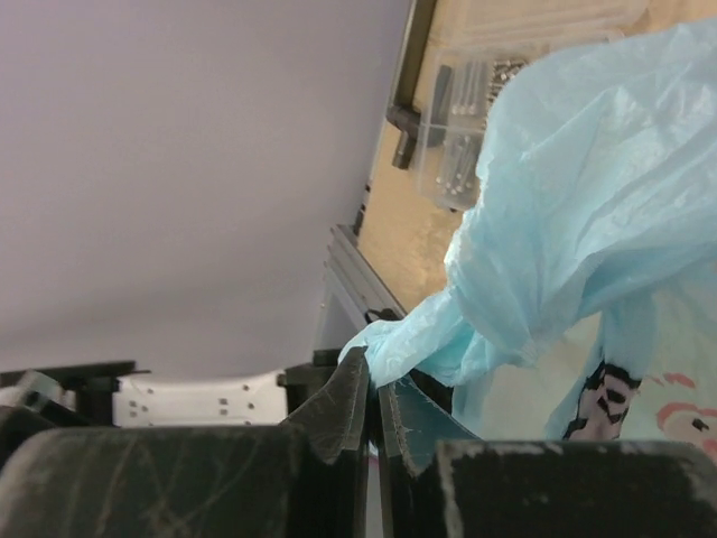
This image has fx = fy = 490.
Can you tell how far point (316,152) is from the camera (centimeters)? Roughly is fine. 66 cm
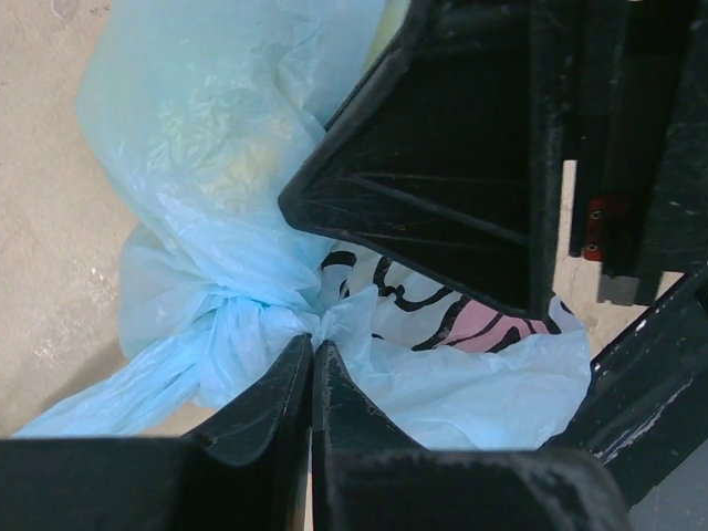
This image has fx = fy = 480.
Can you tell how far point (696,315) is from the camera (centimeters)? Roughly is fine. 35 cm
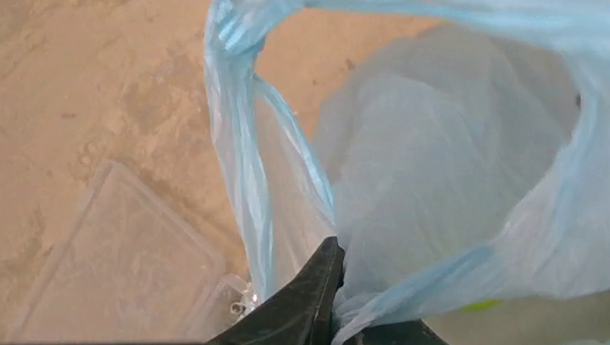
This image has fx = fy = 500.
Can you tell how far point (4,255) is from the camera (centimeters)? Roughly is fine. 46 cm
